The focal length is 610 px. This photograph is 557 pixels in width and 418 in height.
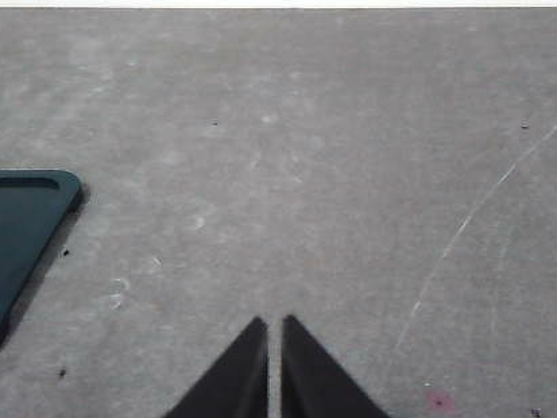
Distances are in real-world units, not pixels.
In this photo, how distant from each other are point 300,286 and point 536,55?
37.1cm

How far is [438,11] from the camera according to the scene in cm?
65.2

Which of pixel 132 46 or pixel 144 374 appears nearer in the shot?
pixel 144 374

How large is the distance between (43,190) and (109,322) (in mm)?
127

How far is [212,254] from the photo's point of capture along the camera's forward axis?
0.325 meters

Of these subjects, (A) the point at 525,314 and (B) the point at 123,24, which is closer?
(A) the point at 525,314

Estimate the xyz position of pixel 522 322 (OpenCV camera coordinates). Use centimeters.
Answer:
(11.1, 5.2, 28.2)

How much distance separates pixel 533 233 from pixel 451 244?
0.047 meters

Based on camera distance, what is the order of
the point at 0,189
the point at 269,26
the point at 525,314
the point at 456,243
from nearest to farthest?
the point at 525,314 < the point at 456,243 < the point at 0,189 < the point at 269,26

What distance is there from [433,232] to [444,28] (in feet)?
1.121

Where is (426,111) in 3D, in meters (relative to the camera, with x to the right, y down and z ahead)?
(0.112, -0.074, 0.460)

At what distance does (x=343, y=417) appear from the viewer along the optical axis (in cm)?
8.4

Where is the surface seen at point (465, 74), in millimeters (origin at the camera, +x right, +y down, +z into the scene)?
(158, -114, 514)

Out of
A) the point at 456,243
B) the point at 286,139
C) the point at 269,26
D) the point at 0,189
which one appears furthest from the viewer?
the point at 269,26

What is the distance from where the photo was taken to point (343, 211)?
35.6cm

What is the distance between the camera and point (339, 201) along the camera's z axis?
364 millimetres

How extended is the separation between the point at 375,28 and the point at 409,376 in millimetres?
441

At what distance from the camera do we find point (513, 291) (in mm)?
298

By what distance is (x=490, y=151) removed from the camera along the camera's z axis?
0.408 metres

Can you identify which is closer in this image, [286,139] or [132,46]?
[286,139]

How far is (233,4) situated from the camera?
68.2cm

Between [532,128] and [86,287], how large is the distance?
1.048 feet

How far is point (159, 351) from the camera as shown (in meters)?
0.271
